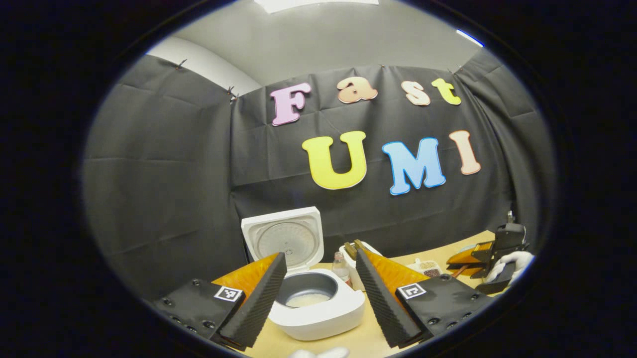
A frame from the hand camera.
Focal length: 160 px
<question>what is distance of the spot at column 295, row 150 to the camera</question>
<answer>Approx. 92.0 centimetres</answer>
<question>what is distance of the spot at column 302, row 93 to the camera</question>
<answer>Approx. 95.2 centimetres</answer>
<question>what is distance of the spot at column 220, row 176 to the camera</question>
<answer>Approx. 87.5 centimetres</answer>
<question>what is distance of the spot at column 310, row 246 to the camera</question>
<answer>Approx. 53.7 centimetres</answer>
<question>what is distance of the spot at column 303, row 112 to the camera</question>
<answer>Approx. 93.6 centimetres</answer>
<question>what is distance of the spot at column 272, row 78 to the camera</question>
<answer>Approx. 218.1 centimetres</answer>
